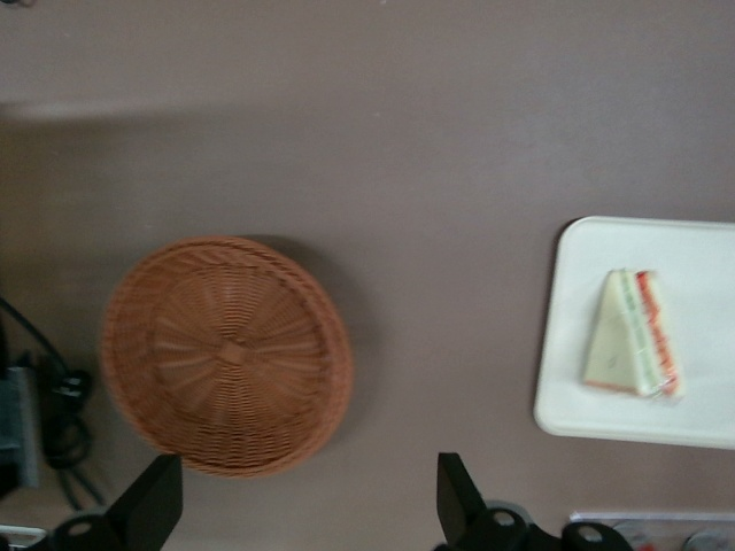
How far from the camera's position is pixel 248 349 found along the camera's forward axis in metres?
0.542

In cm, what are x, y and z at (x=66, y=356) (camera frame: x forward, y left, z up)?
(57.8, 39.8, -9.8)

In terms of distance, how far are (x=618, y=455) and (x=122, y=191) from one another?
68.7 centimetres

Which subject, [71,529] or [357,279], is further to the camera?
[357,279]

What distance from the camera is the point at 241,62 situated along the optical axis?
0.493 m

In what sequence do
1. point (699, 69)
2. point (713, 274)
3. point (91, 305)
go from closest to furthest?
point (699, 69), point (713, 274), point (91, 305)

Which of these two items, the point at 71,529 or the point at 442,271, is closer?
the point at 71,529

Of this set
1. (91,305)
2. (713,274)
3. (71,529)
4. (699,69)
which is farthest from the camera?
(91,305)

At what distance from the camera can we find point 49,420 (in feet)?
1.862

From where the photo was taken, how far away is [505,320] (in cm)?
52.8

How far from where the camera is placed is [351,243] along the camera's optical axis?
52.2 cm

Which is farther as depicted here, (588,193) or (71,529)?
(588,193)

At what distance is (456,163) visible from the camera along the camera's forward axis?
19.60 inches

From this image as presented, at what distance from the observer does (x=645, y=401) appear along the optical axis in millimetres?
532

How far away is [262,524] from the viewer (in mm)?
606

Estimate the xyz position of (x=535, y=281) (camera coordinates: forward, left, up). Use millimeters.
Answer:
(516, -192, 0)

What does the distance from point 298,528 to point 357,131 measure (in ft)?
1.716

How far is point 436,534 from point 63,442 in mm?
517

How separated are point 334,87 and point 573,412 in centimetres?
47.4

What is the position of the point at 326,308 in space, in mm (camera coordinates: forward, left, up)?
(483, 47, -29)

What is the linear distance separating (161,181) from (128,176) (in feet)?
0.136

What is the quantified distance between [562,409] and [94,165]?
634 mm

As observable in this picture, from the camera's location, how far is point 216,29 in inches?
19.23
